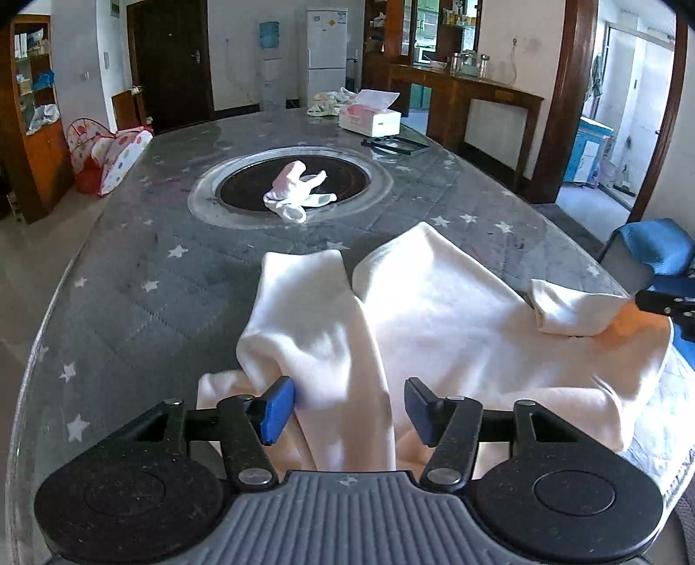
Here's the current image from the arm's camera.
| farthest of the tissue box at pixel (x=369, y=120) and the cream garment at pixel (x=426, y=317) | tissue box |
| range delta the round dark inset at pixel (x=356, y=174) minus the grey star-patterned table at pixel (x=143, y=278) (inches) | 7.1 |
| camera-to-spot at pixel (x=398, y=137) distance (inches) | 23.9 |
